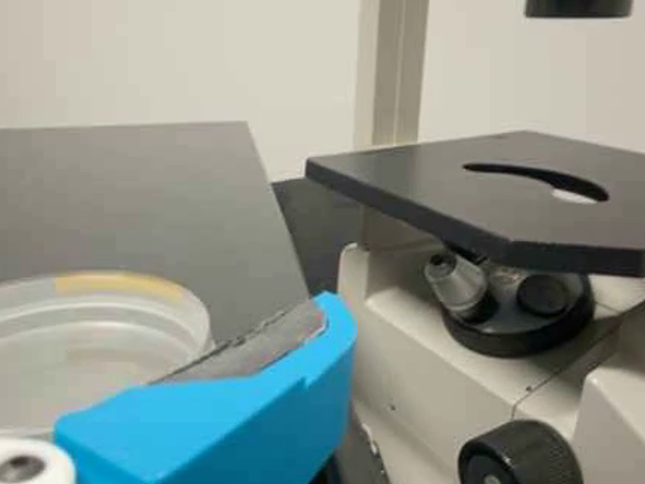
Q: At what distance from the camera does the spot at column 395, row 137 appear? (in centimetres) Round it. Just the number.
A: 46
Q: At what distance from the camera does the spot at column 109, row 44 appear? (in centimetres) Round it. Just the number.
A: 95
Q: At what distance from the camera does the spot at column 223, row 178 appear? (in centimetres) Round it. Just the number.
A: 44
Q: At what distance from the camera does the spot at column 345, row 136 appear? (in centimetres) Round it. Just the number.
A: 108
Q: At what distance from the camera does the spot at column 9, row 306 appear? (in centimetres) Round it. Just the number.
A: 22
